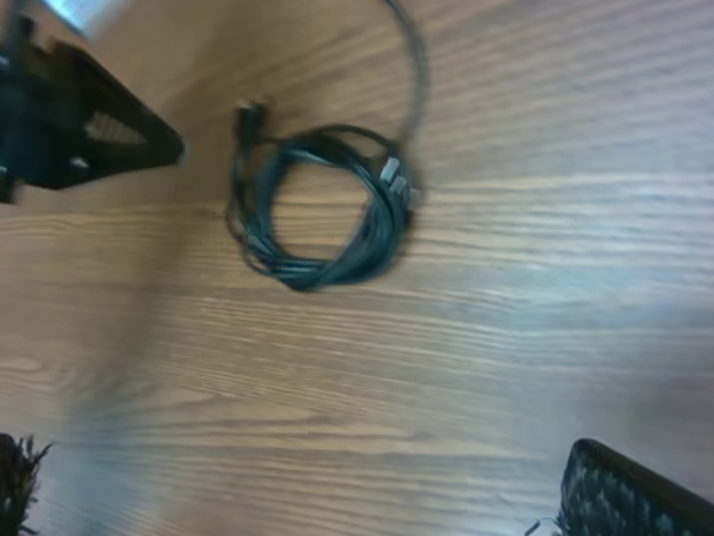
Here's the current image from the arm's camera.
Is the surface at (478, 228) out past 0.14 m from the camera? Yes
Which is the more faraway one, the surface at (674, 124) or the surface at (303, 501)? The surface at (303, 501)
From the camera's point of view, which is nearer: the surface at (711, 60) or the surface at (205, 475)? The surface at (711, 60)
Is the surface at (203, 347) more in the foreground than the surface at (7, 413)? Yes
What is the distance between the surface at (205, 475) and the surface at (7, 413), measured point to point? 0.313 m
Say how far the surface at (478, 228) is from the surface at (303, 501). 0.236 m
How far is the surface at (674, 124) from the surface at (711, 60)? 0.035 m
